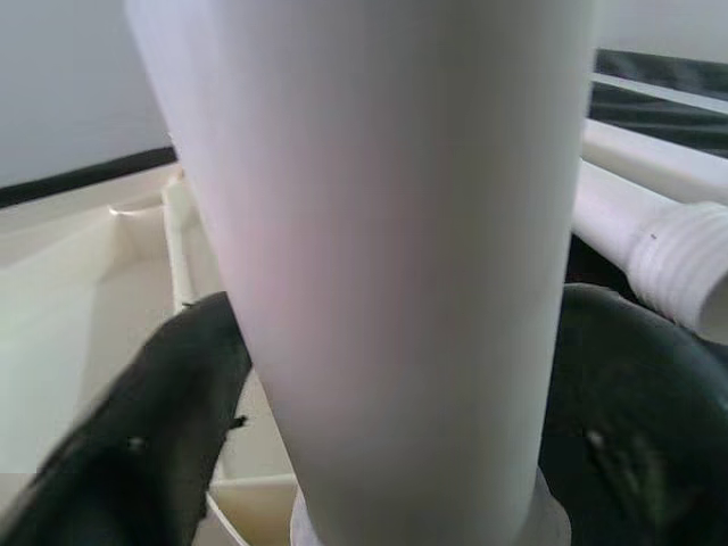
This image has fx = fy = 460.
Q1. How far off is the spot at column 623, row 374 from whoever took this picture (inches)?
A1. 2.5 inches

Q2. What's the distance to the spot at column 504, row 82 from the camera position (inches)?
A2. 1.7 inches

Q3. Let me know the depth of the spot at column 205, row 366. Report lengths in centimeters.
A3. 6.6 centimeters

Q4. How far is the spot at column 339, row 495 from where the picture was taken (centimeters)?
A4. 6.6 centimeters

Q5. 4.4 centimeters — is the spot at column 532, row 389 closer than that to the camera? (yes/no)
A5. no

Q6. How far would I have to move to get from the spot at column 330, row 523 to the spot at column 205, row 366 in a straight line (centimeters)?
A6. 3.2 centimeters

